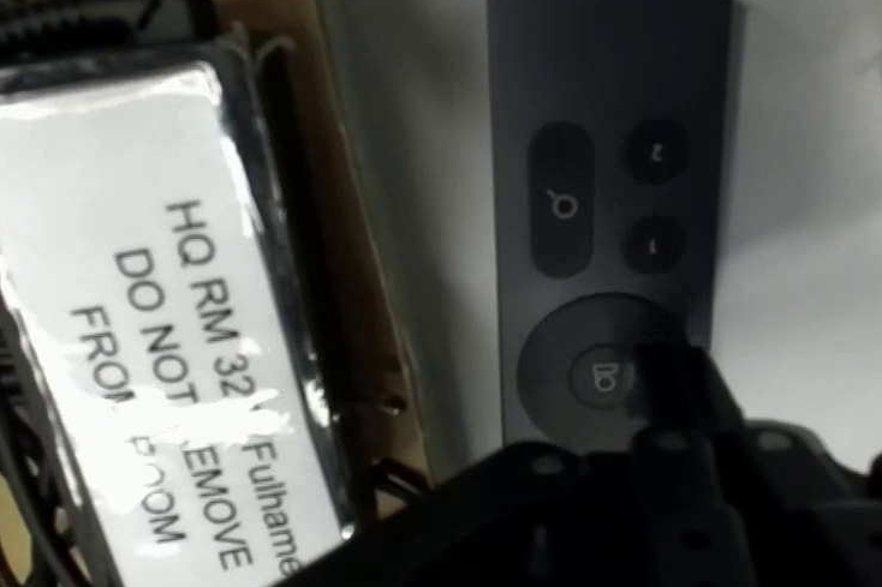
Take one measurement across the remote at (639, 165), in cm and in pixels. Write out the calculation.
Actual span ~ 4.5 cm
Endpoints: (494, 169), (721, 163)
Span in pixels = sqrt((721 - 494)**2 + (169 - 163)**2) = 227 px
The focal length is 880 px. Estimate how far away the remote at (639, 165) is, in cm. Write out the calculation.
Distance from the camera = focal length * actual span / span in pixels = 880 * 4.5 / 227 = 17.4 cm
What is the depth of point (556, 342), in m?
0.190
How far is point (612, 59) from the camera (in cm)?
16.8
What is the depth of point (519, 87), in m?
0.169
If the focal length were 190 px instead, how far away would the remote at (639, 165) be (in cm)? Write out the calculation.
Distance from the camera = focal length * actual span / span in pixels = 190 * 4.5 / 227 = 3.8 cm
